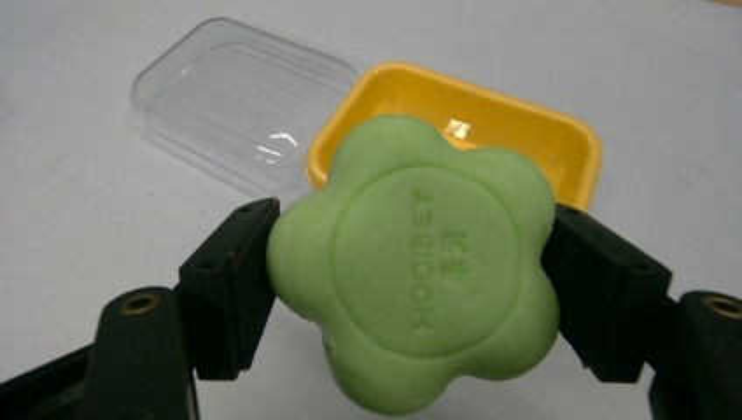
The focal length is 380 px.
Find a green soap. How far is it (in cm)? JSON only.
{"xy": [405, 249], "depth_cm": 7.2}
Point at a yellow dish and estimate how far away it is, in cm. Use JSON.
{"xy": [480, 118], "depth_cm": 20.8}
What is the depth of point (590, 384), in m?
0.164
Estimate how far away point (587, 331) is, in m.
0.073
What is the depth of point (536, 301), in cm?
7.5
